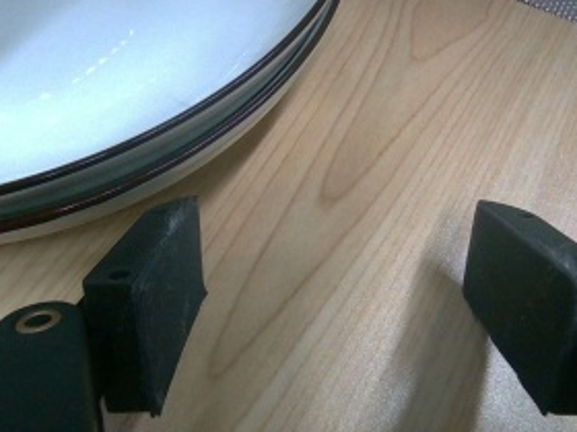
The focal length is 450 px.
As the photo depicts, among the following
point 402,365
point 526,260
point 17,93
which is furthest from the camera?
point 17,93

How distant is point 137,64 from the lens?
127 millimetres

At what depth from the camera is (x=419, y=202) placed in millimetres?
116

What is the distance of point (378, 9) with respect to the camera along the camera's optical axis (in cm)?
15.0

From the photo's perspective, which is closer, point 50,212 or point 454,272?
point 50,212

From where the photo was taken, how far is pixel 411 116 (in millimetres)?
129

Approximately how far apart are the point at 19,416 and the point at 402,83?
0.405ft

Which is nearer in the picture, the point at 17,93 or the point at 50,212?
the point at 50,212

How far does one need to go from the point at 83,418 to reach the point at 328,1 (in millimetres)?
90

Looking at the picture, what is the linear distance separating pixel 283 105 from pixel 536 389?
94 millimetres

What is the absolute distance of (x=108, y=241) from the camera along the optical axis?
111mm

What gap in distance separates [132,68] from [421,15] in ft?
0.31

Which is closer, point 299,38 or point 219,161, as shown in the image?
point 299,38

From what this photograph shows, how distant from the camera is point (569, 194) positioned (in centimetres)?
11.7

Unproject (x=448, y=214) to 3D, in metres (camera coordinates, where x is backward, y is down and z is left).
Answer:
(-0.114, 0.000, -0.041)

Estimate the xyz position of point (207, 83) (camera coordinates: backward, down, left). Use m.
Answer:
(-0.122, -0.036, 0.022)

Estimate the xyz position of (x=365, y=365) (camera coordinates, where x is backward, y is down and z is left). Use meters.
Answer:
(-0.097, 0.032, -0.017)

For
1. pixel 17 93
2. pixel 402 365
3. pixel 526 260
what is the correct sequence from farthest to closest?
pixel 17 93
pixel 402 365
pixel 526 260

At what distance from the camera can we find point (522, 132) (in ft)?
0.41

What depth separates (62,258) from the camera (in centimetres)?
10.9

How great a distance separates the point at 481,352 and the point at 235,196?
6.9 cm

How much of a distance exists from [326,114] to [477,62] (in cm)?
5.2

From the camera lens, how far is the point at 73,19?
130mm
